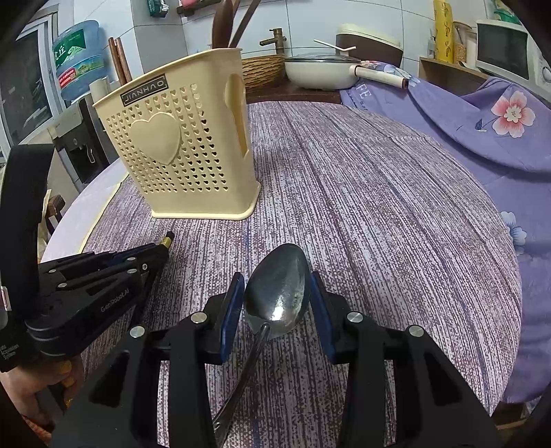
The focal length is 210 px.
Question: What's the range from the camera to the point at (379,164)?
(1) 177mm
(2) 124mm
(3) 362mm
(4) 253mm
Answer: (4)

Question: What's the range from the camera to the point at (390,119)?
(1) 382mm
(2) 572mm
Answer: (1)

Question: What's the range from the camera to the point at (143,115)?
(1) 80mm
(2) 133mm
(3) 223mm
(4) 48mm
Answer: (2)

